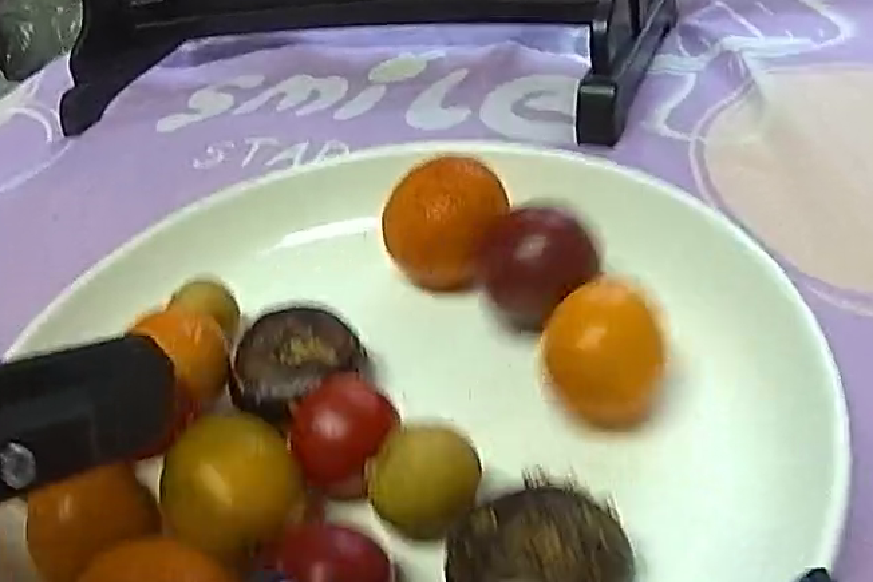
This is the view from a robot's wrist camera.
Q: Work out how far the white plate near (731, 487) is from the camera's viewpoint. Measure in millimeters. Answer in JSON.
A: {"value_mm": 205}
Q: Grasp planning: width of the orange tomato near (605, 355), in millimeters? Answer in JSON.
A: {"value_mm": 35}
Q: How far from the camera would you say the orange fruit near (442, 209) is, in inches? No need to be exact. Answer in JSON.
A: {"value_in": 10}
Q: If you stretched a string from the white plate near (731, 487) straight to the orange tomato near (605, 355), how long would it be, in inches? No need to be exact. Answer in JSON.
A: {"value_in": 2}
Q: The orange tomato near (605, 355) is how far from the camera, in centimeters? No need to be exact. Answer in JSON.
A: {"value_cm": 21}
